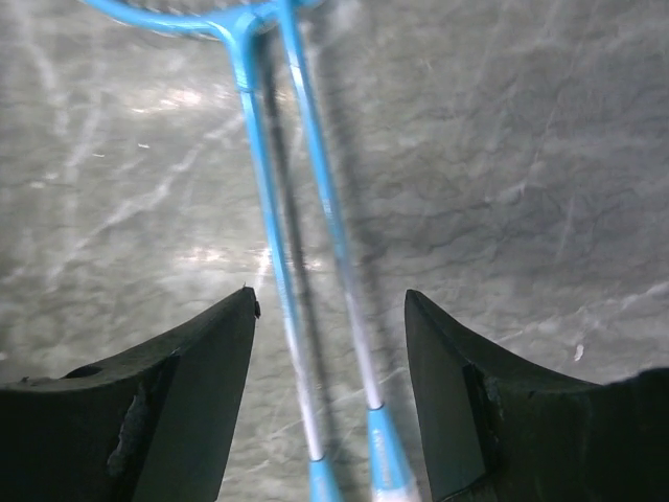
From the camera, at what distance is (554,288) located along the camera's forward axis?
18.4 cm

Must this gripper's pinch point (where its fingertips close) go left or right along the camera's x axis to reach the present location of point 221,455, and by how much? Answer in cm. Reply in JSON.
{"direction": "left", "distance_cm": 2.7}

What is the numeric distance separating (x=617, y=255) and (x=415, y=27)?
0.128 meters

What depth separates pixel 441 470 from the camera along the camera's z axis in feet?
0.295

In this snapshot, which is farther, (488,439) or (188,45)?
(188,45)

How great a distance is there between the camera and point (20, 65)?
190mm

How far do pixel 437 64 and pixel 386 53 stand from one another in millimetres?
21

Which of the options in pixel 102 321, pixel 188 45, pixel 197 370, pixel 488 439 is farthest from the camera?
pixel 102 321

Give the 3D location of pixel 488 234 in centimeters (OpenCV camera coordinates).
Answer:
(6.4, -0.6, 18.1)

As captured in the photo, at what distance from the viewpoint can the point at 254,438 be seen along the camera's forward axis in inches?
9.47

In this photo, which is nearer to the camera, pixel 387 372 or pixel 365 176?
pixel 365 176

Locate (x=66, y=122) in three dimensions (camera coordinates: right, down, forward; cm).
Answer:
(-13.3, -6.1, 19.6)

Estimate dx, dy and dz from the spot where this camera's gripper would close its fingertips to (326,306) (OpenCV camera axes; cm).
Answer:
(-0.3, 1.0, 5.6)

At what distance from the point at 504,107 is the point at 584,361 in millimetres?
124

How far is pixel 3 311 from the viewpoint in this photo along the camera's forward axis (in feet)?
0.787

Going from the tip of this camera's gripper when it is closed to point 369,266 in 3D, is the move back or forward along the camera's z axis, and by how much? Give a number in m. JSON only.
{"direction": "forward", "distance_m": 0.045}

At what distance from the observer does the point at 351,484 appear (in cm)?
24.0

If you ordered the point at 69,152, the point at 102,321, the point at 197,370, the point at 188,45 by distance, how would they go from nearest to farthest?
the point at 197,370, the point at 188,45, the point at 69,152, the point at 102,321

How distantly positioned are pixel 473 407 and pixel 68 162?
0.219 metres

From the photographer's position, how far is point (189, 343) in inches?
3.64

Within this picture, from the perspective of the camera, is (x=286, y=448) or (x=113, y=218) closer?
(x=113, y=218)

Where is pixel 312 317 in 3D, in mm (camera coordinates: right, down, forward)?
(-15, 35, 208)

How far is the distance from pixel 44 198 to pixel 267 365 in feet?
0.477

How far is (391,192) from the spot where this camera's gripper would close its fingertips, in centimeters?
6.0

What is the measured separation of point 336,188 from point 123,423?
138 millimetres

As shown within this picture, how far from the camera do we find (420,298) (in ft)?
0.433

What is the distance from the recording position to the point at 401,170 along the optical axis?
178mm
